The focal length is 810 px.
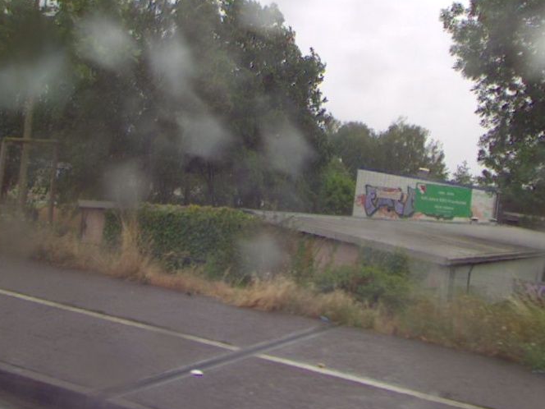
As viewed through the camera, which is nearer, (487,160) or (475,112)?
(475,112)

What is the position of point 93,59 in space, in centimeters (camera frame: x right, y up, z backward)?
(-279, 217, -1238)

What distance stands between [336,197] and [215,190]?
1366cm

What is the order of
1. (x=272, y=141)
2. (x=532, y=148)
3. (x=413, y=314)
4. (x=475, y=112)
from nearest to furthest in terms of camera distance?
(x=413, y=314) → (x=532, y=148) → (x=475, y=112) → (x=272, y=141)

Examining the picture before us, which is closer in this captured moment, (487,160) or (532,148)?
(532,148)

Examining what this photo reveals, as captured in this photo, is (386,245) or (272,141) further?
(272,141)

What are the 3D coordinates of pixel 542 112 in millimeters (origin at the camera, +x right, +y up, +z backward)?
(10055, 3300, -31062)

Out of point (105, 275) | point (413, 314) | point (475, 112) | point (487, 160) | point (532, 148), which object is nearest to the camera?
point (413, 314)

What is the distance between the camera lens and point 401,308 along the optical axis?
10.5 meters

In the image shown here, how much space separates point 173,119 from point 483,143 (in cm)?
1650

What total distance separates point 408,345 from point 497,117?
2516 centimetres

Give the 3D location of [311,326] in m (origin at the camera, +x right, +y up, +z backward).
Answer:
(0.40, -1.23, -8.55)

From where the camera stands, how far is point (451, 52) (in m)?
33.0

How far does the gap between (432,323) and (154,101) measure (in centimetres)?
3487

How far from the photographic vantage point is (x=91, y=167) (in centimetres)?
4176

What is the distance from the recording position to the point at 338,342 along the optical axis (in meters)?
7.90

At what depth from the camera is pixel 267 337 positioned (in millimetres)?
7661

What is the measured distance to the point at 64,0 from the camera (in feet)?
39.5

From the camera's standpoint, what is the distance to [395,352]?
7.88 meters

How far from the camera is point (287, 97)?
58037mm

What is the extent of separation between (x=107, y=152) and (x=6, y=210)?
30035mm

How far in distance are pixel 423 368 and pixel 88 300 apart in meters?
3.48

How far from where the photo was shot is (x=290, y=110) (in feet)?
207
